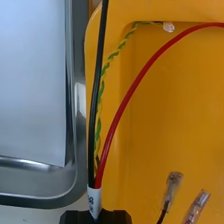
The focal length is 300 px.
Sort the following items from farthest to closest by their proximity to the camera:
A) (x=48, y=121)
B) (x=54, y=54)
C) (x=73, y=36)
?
(x=48, y=121) > (x=54, y=54) > (x=73, y=36)

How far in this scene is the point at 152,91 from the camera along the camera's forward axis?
0.206 meters

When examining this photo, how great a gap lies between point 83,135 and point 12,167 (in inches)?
3.19

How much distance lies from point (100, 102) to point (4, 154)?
13.5 cm

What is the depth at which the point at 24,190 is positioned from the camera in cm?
23.5

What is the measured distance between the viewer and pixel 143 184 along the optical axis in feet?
0.783

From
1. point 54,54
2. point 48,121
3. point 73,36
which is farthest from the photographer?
point 48,121

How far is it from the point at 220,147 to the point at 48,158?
0.429 ft

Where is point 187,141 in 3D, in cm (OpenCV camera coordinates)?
(5.5, 2.0, 21.9)

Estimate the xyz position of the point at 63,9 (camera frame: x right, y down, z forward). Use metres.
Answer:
(-0.032, -0.068, 0.188)

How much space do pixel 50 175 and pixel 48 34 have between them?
11.4cm

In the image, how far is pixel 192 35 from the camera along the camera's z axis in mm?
188

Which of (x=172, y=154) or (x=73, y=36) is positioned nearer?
(x=73, y=36)

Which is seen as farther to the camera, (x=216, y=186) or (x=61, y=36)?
(x=216, y=186)

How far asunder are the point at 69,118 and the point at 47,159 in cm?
4.2

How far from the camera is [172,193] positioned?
0.239 metres

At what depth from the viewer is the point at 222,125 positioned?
0.211 m

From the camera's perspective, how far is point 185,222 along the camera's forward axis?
0.249m

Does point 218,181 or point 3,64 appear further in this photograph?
point 218,181

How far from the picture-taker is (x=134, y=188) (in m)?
0.241

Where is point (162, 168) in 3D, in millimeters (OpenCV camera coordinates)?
(38, 42, 231)

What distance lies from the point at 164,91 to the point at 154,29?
0.044 m

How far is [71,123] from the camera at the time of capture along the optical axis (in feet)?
0.730
